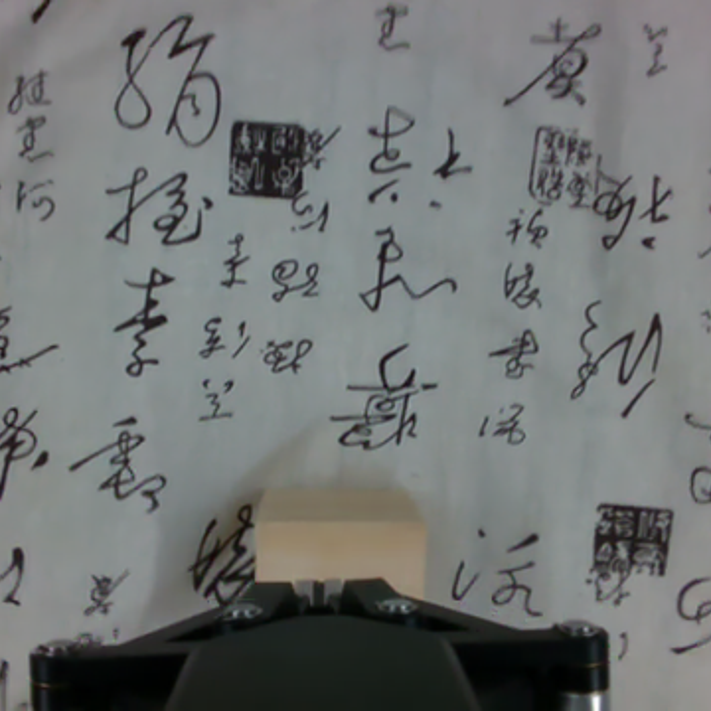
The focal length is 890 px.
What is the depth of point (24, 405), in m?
0.367
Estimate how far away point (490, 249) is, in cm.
36.3
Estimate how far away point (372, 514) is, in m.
0.328
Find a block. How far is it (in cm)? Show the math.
Position in the image: (346, 534)
Edges: (255, 535), (425, 545)
Apparent size = √((425 − 255)² + (545 − 535)²) = 170 px
Physical size ≈ 6.1 cm
Distance from the camera = focal length × physical size ÷ apparent size = 890 × 6.1 ÷ 170 = 31.9 cm
